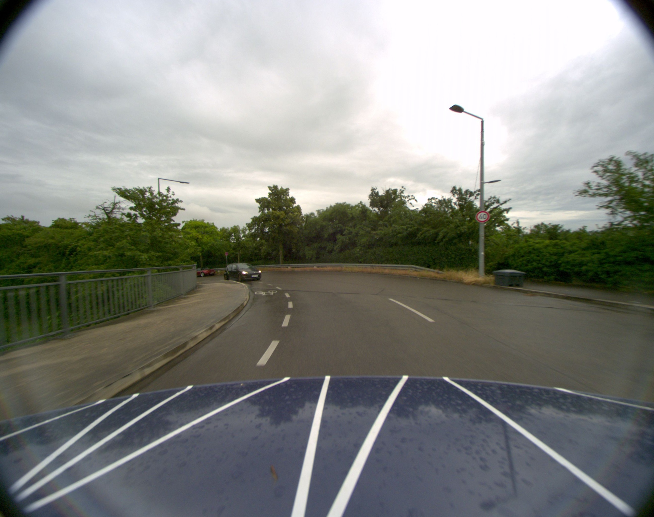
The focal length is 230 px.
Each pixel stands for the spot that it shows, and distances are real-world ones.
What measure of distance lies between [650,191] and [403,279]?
10.7m

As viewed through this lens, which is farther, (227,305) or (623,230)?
(623,230)

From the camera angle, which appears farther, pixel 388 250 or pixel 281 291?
pixel 388 250

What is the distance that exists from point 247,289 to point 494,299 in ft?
35.6

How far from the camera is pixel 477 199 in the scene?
15.6 metres

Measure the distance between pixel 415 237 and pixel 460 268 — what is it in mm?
5013

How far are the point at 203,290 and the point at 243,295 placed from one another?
9.67 ft

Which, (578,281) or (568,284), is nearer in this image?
(578,281)

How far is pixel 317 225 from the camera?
2726 centimetres

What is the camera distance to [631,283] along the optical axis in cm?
822

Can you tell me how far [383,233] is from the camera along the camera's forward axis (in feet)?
65.9

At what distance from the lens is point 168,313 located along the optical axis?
6725 mm

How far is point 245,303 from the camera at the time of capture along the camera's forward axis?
827 centimetres

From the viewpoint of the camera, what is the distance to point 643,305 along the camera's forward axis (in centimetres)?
677

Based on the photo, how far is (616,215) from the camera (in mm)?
9125

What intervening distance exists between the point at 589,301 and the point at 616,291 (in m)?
2.59

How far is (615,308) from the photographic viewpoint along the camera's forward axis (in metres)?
6.57

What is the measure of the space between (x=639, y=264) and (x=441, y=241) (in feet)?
30.4

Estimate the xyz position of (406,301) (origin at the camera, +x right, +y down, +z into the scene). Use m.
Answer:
(2.88, 1.49, 8.49)

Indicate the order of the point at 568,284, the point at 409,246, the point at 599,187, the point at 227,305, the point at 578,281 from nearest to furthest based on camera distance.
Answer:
1. the point at 227,305
2. the point at 599,187
3. the point at 578,281
4. the point at 568,284
5. the point at 409,246

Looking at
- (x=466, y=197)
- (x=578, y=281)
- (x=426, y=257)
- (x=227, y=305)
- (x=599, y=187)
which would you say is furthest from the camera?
(x=426, y=257)

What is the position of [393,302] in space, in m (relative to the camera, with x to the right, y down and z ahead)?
(2.39, 1.52, 8.44)

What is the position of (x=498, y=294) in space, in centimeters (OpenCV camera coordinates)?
(716, 139, 964)
